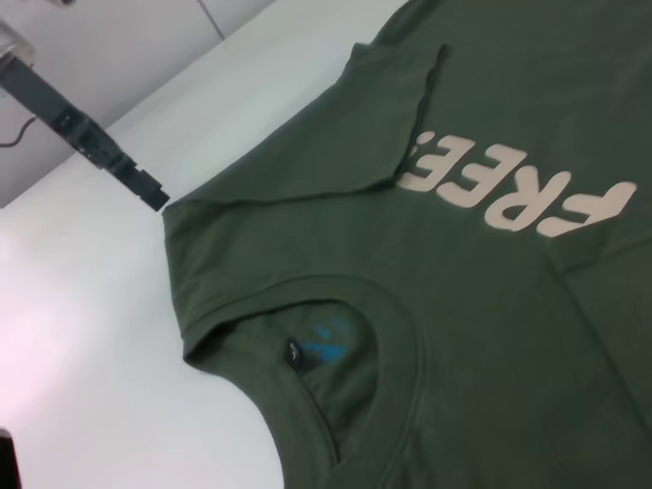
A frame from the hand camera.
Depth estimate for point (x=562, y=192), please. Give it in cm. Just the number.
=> 33.9
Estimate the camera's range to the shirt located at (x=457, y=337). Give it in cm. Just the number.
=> 30.1
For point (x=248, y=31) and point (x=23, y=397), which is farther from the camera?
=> point (x=248, y=31)
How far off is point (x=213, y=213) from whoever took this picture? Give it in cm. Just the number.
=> 49.9
